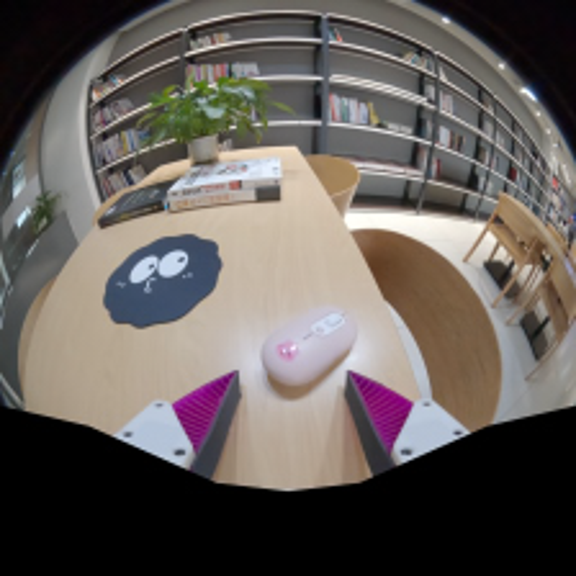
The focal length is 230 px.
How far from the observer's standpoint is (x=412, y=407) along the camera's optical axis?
92 millimetres

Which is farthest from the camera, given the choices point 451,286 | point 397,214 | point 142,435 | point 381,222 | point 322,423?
point 397,214

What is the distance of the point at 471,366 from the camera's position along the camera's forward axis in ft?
0.83

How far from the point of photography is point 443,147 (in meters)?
1.47

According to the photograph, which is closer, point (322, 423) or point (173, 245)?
point (322, 423)

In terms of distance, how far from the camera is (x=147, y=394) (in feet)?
0.60

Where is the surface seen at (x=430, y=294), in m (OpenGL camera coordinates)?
(0.274, -0.014, -0.372)

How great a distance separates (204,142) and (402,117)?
213.0 centimetres

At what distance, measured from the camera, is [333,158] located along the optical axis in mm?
823

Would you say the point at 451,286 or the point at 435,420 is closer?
the point at 435,420

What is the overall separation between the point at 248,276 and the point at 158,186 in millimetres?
501

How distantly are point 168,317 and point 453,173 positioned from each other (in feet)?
10.45

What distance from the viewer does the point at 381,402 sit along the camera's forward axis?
0.11 m

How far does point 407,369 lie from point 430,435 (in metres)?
0.16

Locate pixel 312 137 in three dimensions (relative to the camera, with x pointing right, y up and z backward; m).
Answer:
(0.222, 1.389, -1.745)

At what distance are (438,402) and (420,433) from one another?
361mm

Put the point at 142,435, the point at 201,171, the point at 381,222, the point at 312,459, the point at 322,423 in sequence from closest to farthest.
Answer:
the point at 142,435, the point at 312,459, the point at 322,423, the point at 201,171, the point at 381,222

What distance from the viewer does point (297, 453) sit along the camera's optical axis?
0.15m

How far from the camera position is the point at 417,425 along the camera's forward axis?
0.07 metres

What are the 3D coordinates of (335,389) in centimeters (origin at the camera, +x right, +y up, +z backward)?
(4.5, -9.8, -19.7)

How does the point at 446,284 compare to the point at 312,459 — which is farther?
the point at 446,284

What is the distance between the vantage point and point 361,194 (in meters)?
2.21

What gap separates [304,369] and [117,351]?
234mm
